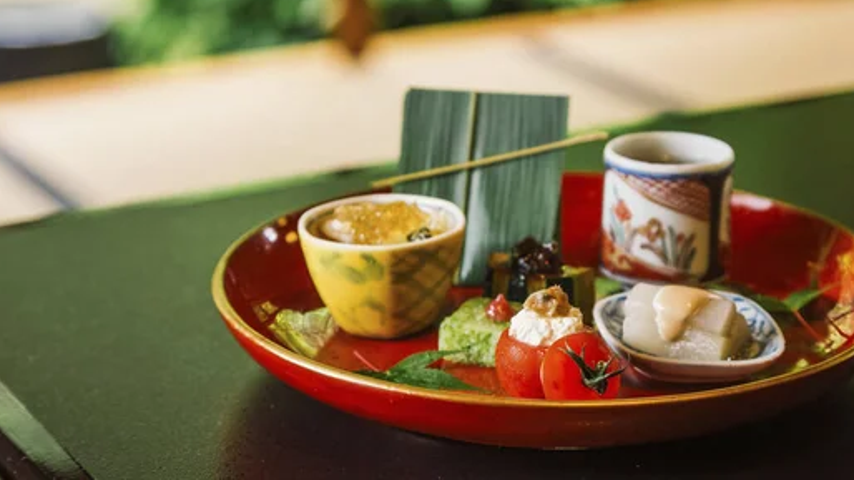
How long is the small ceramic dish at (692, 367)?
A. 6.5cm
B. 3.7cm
A. 6.5cm

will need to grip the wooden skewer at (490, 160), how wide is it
0.3cm

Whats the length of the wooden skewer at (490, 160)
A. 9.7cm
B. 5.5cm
A. 9.7cm

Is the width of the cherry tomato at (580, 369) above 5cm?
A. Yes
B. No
B. No

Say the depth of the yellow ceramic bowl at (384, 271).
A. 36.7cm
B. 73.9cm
B. 73.9cm

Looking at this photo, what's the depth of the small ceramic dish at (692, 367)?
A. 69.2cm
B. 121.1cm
A. 69.2cm

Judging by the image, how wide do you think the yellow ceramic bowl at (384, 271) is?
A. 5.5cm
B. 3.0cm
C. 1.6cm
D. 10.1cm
A. 5.5cm

